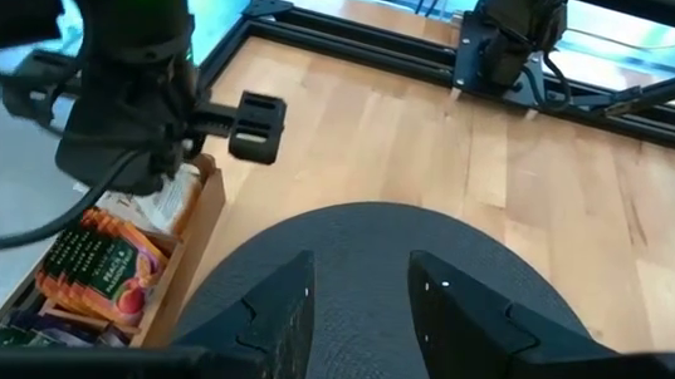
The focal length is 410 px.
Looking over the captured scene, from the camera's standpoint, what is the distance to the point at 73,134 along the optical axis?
0.229 m

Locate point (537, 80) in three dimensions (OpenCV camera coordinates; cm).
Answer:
(27.4, -14.9, 56.5)

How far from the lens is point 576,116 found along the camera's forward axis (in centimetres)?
56.0

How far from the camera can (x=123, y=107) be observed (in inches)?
9.29

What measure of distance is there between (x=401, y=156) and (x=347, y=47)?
0.656ft

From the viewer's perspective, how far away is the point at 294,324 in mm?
68

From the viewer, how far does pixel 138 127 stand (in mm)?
235

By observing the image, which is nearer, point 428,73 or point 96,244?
point 96,244

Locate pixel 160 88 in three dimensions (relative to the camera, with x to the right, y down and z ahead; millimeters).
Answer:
(-109, -62, 248)

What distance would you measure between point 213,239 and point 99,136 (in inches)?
6.97

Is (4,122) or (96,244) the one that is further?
(4,122)

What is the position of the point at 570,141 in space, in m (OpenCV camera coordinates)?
(0.307, -0.064, 0.543)

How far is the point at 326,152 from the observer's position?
0.476m

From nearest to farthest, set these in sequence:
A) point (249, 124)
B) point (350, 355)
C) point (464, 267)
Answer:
point (249, 124), point (350, 355), point (464, 267)

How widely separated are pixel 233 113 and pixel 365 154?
21.8 cm

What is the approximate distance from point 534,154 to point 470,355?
506 millimetres

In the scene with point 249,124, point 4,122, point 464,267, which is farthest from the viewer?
point 4,122

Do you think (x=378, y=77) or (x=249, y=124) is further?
(x=378, y=77)

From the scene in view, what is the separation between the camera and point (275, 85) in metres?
0.537

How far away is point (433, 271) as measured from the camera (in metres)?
0.091

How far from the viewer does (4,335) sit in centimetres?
26.1

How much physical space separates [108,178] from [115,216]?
9.0cm

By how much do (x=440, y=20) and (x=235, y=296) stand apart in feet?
1.803
